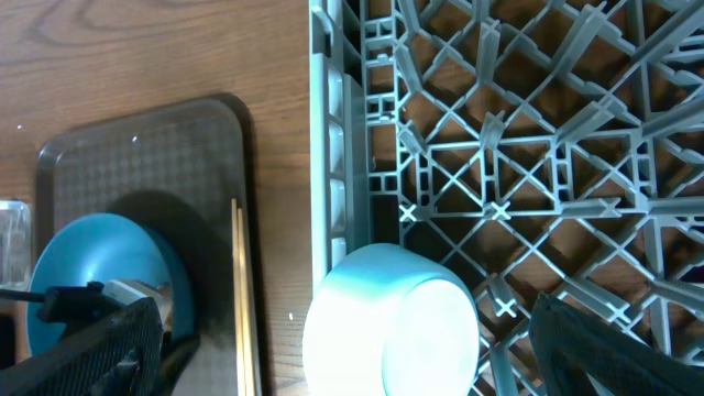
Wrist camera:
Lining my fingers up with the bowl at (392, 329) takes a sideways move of 0.9 inches to the right.
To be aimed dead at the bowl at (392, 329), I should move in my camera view down.
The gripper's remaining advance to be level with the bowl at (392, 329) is 2.8 inches.
